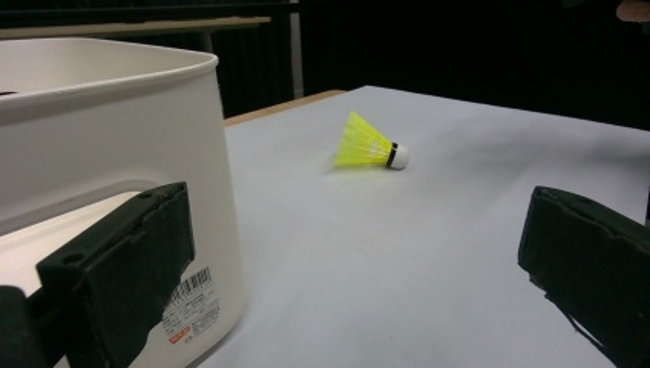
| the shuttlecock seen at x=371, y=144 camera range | 369mm |
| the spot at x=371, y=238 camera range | 273mm |
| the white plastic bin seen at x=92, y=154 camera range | 109mm |
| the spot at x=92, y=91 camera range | 103mm |
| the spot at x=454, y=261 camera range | 248mm |
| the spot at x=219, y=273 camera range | 164mm |
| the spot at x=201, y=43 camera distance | 1375mm |
